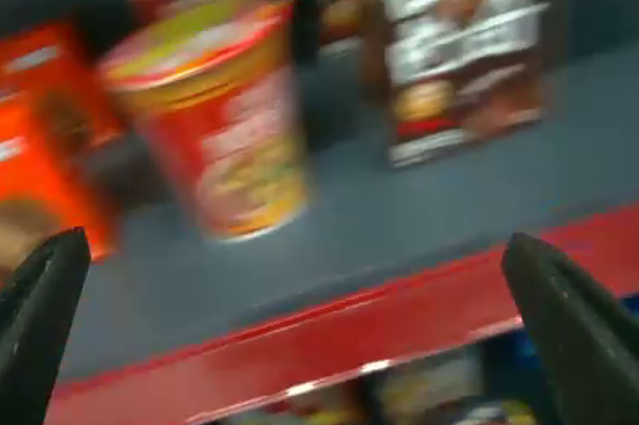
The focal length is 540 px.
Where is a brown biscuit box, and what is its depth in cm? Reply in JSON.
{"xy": [455, 26], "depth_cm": 25.3}
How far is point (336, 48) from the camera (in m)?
0.425
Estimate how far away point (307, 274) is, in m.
0.264
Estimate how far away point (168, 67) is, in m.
0.222
